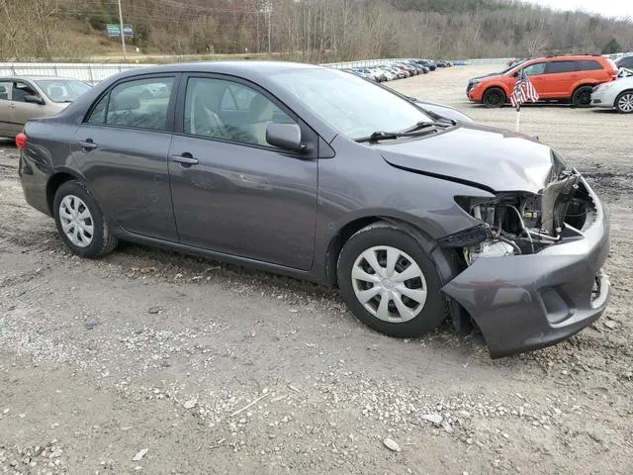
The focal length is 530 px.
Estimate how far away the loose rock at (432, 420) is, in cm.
262.9
